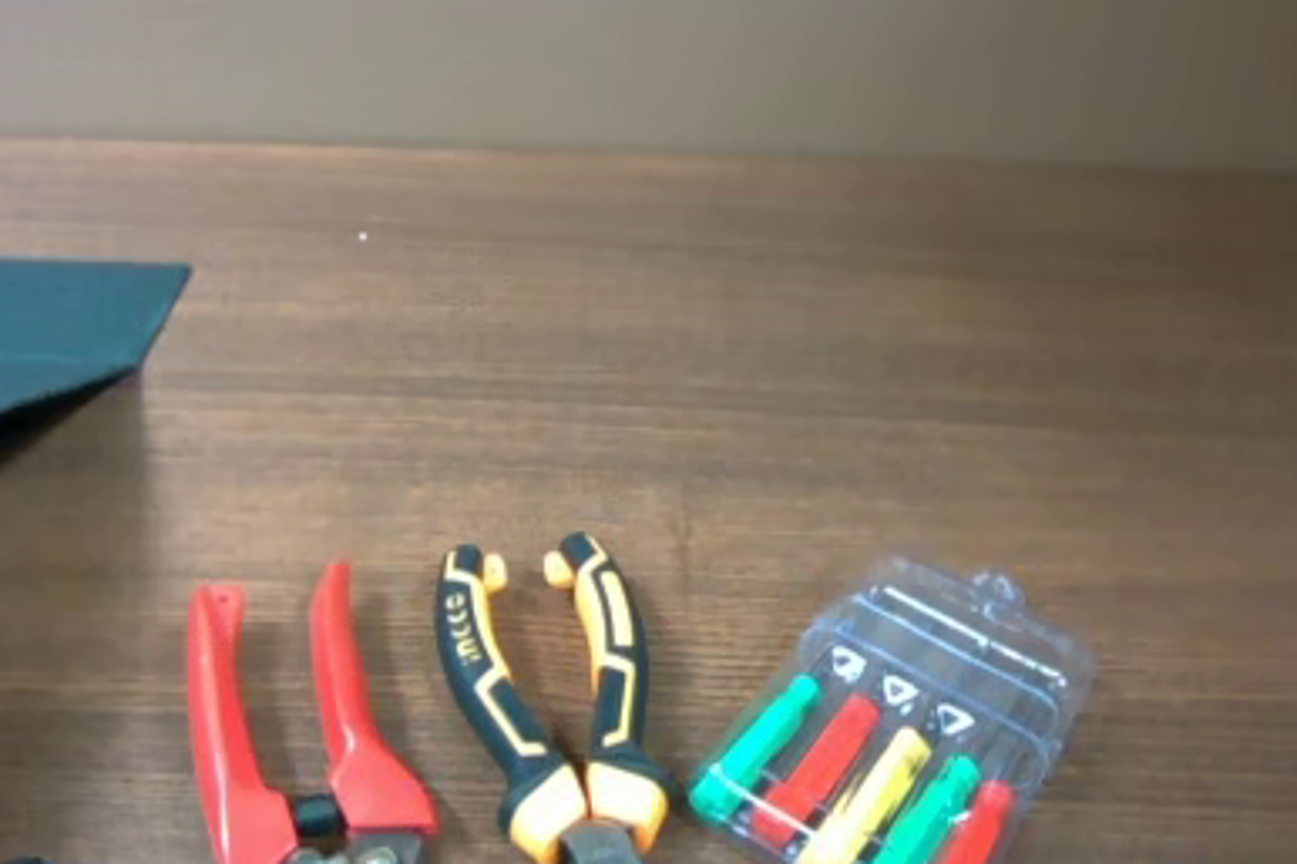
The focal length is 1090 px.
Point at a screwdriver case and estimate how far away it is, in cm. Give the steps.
Pixel: (868, 781)
Opposite edges: (794, 658), (1023, 812)
Size in the image = sqrt((1023 - 794)^2 + (812 - 658)^2) = 276 px
Real size: about 7.1 cm
Depth = focal length * real size / size in the image = 1090 * 7.1 / 276 = 28.0 cm
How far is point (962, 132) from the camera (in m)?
0.594
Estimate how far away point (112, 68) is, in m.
0.550
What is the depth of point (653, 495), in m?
0.376
